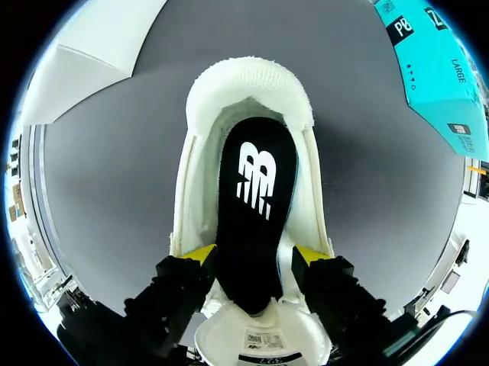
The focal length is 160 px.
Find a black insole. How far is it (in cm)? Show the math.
Location: (258, 162)
Edge pixels: (218, 211), (286, 219)
Apparent size = sqrt((286 - 218)**2 + (219 - 211)**2) = 68 px
Actual size ~ 5.4 cm
Distance from the camera = focal length * actual size / apparent size = 160 * 5.4 / 68 = 12.7 cm
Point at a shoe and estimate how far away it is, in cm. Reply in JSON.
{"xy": [248, 192], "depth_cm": 12.3}
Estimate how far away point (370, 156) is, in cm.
16.2
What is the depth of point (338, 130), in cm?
15.4
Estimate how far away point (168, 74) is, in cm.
13.0
